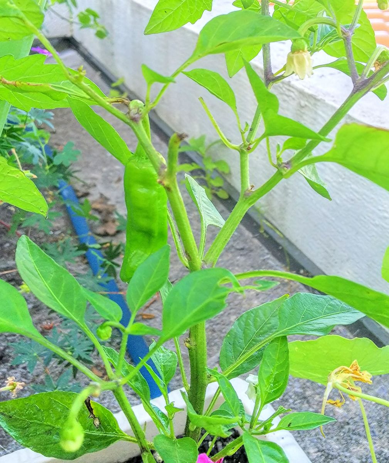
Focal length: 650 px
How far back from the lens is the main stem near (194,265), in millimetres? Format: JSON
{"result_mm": 373}
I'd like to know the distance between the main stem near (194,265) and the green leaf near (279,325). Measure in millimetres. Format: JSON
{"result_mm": 104}
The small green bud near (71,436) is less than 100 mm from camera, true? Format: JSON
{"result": false}
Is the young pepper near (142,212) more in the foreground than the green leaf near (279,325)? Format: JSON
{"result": true}
